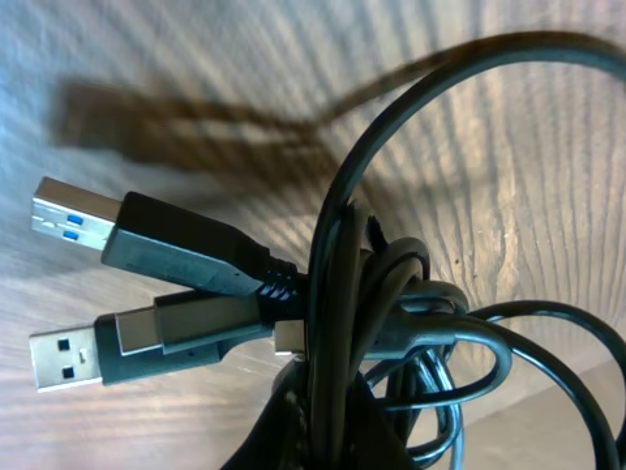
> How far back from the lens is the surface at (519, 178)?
13.8 cm
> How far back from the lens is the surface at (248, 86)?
8.0 cm
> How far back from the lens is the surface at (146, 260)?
8.0 cm
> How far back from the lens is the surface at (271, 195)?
10.7 cm
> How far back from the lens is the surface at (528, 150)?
12.7 cm
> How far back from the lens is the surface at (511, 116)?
11.1 cm
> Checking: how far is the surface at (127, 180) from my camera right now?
9.0 cm
